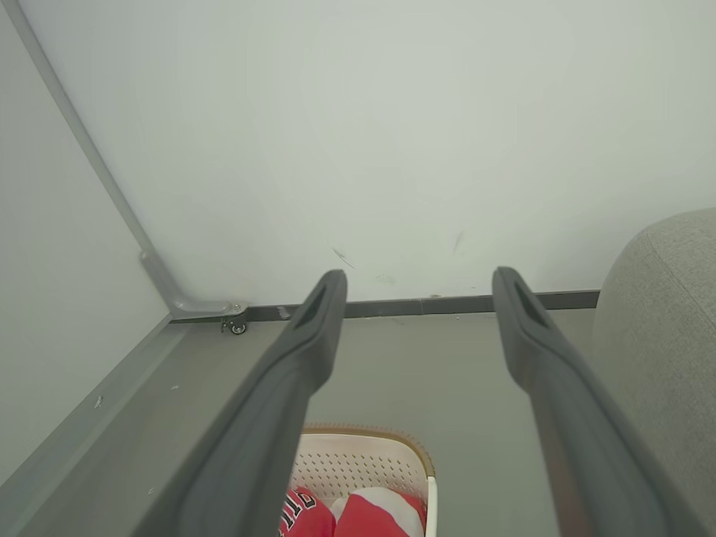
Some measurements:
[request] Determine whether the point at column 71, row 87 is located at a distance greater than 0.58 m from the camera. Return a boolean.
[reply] True
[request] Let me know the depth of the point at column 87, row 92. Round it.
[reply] 84 cm
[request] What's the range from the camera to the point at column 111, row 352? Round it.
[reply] 88 cm
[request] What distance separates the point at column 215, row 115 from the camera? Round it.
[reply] 78 cm
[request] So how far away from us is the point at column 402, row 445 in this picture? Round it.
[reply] 45 cm
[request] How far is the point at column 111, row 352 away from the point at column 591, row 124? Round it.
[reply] 108 cm
